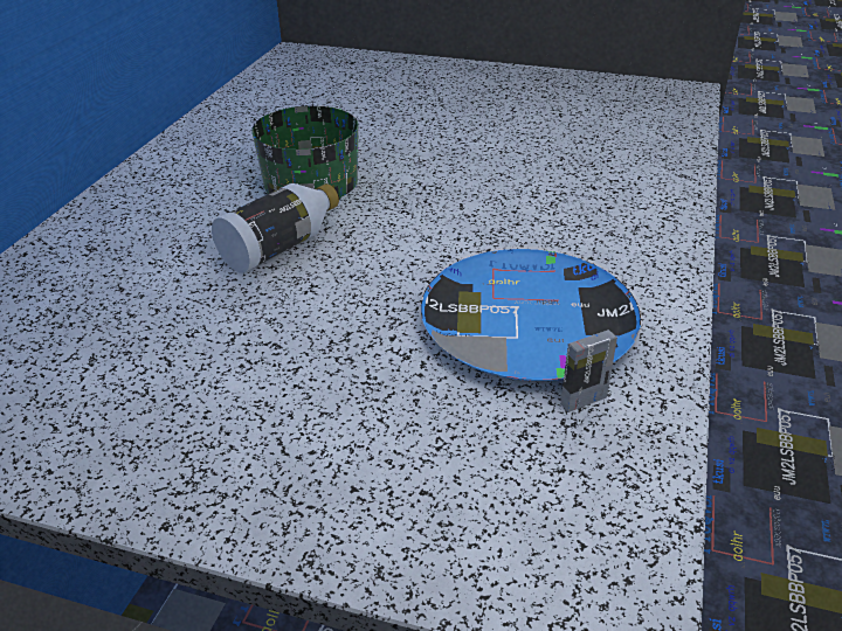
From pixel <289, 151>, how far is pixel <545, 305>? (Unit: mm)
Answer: 366 millimeters
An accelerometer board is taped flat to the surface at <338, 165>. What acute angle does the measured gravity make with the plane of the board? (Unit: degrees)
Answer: 4°
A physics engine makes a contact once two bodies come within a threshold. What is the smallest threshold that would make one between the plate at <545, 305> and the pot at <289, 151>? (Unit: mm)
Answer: 226 millimeters
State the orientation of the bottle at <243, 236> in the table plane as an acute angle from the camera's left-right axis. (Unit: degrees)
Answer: 48°
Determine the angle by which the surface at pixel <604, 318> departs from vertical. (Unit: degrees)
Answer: 90°
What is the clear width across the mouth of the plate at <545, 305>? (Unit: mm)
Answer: 215 millimeters
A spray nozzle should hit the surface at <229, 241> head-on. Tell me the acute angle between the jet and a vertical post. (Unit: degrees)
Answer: 90°
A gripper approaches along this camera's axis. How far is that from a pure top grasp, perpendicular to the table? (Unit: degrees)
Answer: 53°
